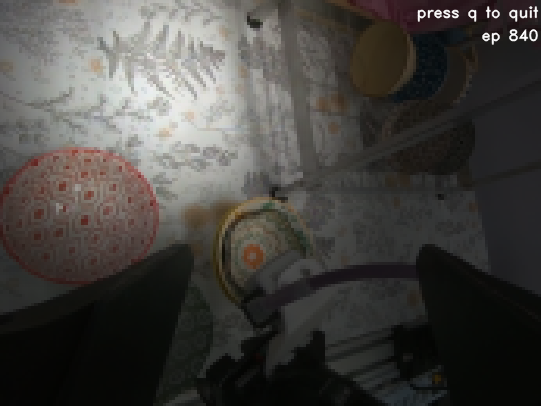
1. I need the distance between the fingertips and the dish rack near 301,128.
around 13.9 inches
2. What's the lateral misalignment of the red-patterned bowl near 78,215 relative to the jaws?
8.6 inches left
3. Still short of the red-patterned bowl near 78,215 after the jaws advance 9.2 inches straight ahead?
no
